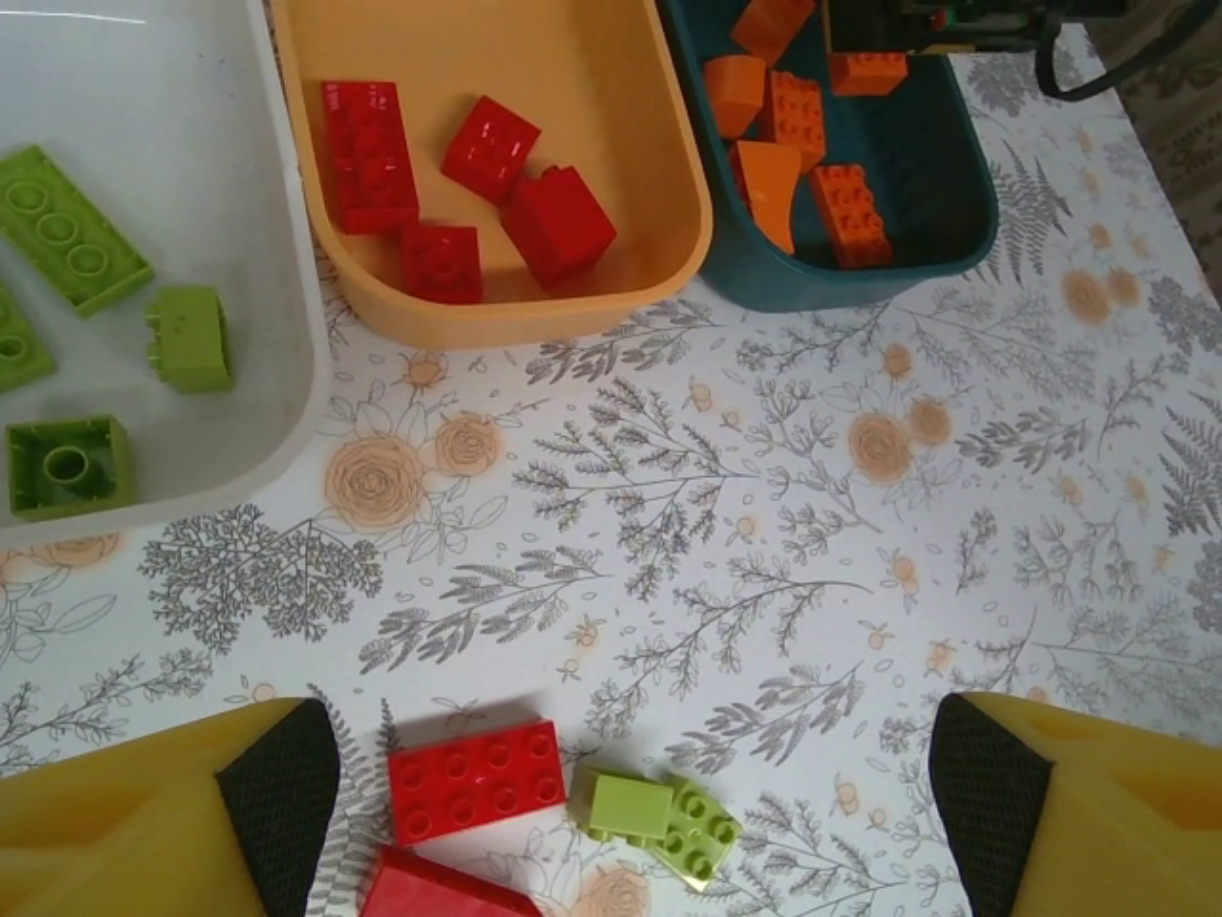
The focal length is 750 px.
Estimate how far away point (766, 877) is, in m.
0.32
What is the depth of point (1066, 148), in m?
0.52
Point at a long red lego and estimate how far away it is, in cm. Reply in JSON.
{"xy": [417, 887], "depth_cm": 25.0}
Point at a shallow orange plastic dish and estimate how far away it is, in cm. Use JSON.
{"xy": [583, 67], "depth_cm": 38.9}
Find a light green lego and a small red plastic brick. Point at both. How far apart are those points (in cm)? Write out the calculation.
Light green lego: pixel (52, 224), depth: about 27.9 cm
Small red plastic brick: pixel (485, 778), depth: about 27.6 cm
Difference in the image plane: about 26.6 cm
Depth difference = 27.9 - 27.6 = 0.3 cm
Straight-line distance = sqrt(difference in the image plane^2 + depth difference^2) = sqrt(26.6^2 + 0.3^2) = 26.6 cm
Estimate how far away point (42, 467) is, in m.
0.25
